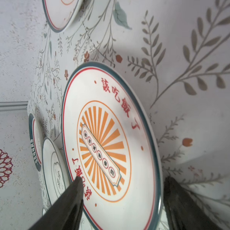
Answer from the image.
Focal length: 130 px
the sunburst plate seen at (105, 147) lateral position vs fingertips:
Left: 2.1 centimeters
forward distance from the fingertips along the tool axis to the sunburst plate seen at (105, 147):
5.1 centimeters
